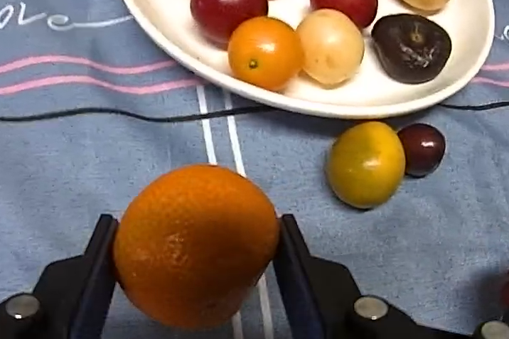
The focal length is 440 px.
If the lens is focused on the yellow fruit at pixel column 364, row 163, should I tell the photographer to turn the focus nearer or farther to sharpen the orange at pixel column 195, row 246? Nearer
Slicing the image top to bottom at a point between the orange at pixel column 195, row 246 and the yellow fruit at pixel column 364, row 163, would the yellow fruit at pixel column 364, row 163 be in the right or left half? Right
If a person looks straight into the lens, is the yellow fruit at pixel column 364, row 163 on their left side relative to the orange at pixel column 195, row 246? Yes
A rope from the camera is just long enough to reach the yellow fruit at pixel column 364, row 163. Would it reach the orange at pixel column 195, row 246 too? Yes
